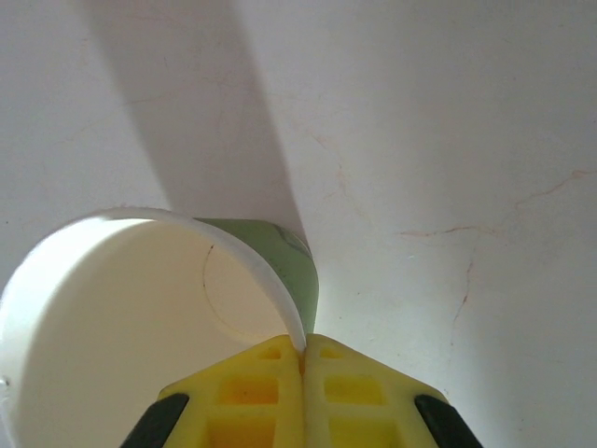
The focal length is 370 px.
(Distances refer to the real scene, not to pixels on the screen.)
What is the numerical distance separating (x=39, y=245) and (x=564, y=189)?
20.4 centimetres

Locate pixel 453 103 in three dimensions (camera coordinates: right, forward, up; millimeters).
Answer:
(75, 174, 58)

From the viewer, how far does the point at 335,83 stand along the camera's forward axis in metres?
0.184

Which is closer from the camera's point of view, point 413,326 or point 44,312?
point 44,312

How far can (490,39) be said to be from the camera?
16.9cm

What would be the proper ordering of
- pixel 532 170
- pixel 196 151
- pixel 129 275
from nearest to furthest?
pixel 129 275 → pixel 532 170 → pixel 196 151

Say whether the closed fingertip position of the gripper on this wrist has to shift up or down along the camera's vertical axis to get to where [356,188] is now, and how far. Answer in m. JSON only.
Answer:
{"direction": "up", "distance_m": 0.052}

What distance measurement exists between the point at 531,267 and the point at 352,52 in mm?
135

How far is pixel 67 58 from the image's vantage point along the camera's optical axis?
21.3cm

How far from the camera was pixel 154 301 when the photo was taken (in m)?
0.146

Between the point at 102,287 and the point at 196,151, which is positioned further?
the point at 196,151

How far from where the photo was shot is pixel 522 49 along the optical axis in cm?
16.7

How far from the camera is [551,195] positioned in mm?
168

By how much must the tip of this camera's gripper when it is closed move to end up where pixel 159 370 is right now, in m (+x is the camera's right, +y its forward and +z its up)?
(-0.054, 0.045, -0.022)

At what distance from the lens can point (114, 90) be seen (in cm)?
20.8

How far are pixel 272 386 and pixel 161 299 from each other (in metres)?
0.093

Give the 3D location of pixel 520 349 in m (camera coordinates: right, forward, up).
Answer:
(0.108, 0.175, -0.060)

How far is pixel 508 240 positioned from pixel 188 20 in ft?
0.655

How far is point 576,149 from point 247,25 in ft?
0.559

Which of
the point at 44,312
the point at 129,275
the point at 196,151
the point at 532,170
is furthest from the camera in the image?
the point at 196,151

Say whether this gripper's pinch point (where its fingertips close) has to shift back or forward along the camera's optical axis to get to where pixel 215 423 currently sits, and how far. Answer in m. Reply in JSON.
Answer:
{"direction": "back", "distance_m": 0.035}

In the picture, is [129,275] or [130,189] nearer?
[129,275]

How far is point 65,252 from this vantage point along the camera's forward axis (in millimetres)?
101

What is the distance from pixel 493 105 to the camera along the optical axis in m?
0.170

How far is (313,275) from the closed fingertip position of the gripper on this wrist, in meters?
0.092

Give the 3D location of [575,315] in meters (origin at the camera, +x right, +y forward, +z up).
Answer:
(0.130, 0.169, -0.042)

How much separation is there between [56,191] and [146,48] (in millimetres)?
101
